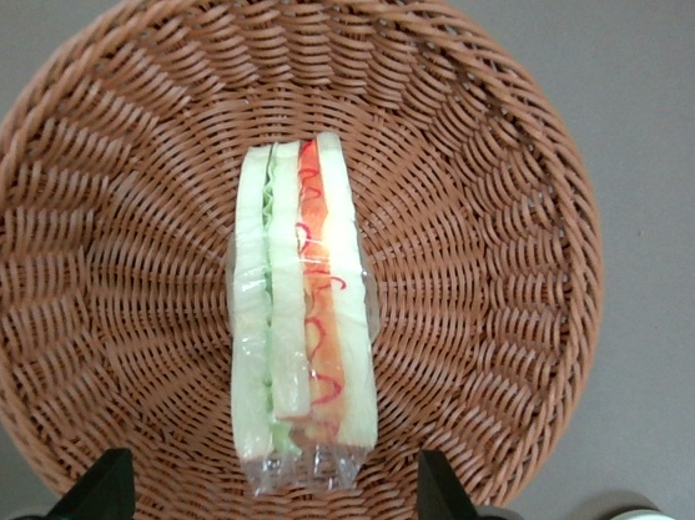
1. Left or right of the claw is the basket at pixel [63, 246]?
left
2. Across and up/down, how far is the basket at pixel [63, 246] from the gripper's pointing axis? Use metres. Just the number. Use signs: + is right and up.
-0.118, 0.067
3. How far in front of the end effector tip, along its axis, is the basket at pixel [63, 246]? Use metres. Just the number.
0.099
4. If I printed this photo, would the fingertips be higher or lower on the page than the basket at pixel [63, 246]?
lower
